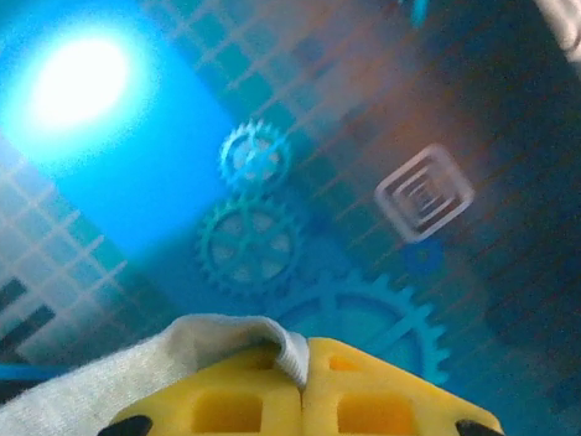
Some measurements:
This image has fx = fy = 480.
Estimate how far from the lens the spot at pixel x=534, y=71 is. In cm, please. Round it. 51 centimeters, roughly.
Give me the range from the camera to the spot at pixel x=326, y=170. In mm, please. It's roughly 532 millimeters from the lens.
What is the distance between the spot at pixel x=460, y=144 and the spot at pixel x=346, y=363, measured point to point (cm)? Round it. Roughly 50 centimeters in a straight line.
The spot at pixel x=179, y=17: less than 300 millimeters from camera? No
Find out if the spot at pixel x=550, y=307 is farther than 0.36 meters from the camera Yes
